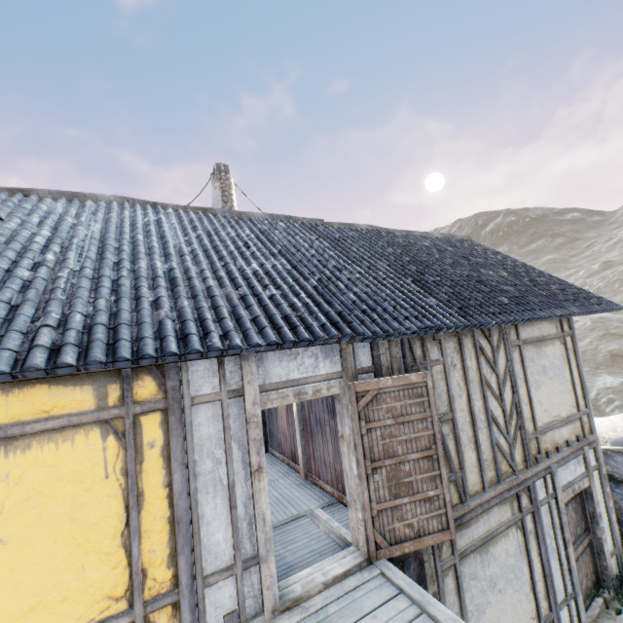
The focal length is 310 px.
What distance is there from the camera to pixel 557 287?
7.59 metres

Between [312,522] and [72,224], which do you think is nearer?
[72,224]

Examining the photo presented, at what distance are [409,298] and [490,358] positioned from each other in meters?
2.18

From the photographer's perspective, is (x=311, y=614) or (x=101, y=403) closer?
(x=101, y=403)

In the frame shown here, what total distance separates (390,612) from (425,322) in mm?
3190

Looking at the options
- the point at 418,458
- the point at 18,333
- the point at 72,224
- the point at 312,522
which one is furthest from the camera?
the point at 312,522

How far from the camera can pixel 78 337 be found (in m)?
2.63

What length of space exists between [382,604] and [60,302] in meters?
4.46

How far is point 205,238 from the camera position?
5.34m

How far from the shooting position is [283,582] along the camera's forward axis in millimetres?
3666

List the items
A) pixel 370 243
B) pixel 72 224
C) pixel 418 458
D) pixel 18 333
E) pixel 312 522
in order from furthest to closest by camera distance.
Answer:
1. pixel 370 243
2. pixel 312 522
3. pixel 72 224
4. pixel 418 458
5. pixel 18 333

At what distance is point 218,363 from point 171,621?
2.41m

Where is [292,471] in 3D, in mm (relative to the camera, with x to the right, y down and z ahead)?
(-445, 3751, 7297)

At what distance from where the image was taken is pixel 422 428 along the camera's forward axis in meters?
4.25

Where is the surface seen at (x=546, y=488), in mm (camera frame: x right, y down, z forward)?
(4469, 3359, 5922)

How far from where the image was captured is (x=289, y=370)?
387cm

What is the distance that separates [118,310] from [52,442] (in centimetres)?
126

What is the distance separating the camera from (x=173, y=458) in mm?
3109

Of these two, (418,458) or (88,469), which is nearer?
(88,469)

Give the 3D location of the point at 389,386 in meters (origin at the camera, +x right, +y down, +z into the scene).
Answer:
(1.06, 1.02, 4.22)

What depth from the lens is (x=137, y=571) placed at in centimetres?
284

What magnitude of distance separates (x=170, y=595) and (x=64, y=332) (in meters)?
2.63

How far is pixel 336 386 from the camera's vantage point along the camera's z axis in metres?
4.12
